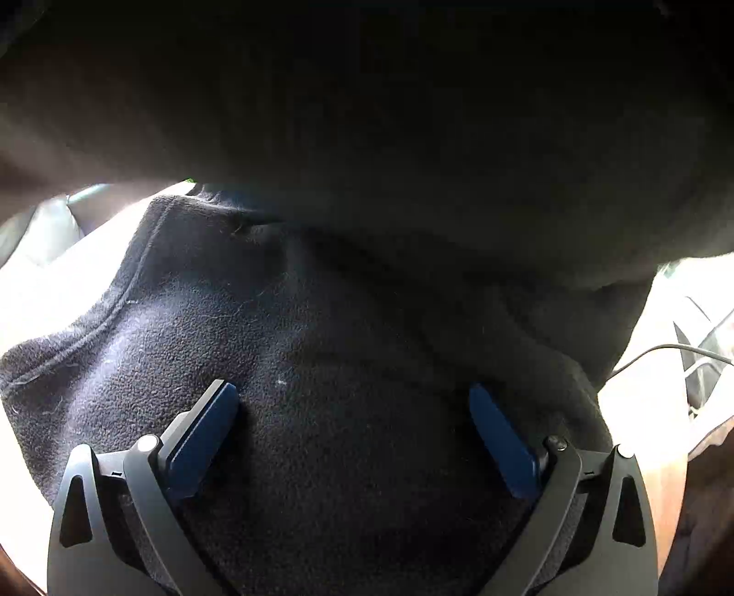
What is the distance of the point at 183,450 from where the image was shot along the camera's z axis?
0.06 m

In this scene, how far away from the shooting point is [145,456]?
0.05 metres

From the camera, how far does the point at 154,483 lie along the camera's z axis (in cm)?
4.5
